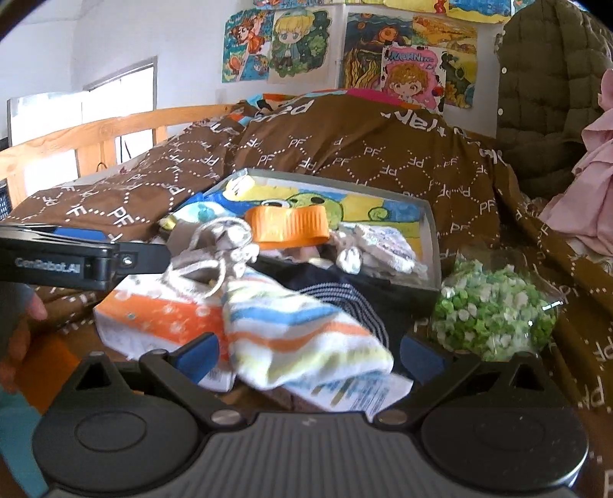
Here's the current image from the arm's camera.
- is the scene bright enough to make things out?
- yes, well lit
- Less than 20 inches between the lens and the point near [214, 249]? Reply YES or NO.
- YES
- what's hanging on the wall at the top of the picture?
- colourful drawings
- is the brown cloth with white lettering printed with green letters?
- No, the lettering on the brown cloth is white.
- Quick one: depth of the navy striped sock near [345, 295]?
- 10.9 inches
